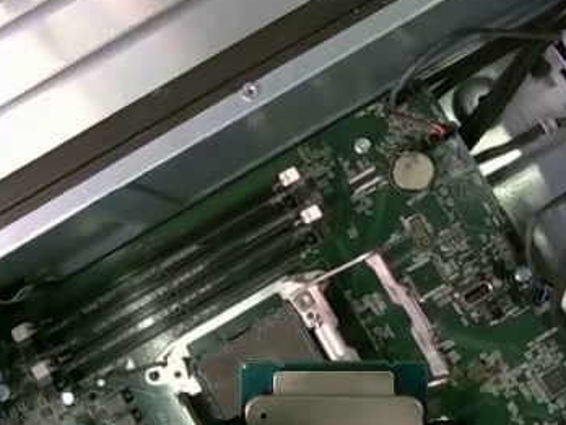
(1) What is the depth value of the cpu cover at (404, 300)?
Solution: Approximately 31.6 centimetres
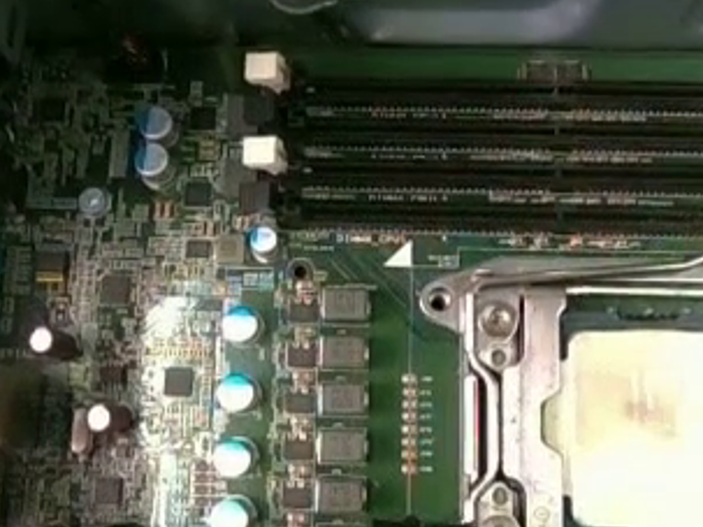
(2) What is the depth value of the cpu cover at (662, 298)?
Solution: Approximately 20.8 centimetres
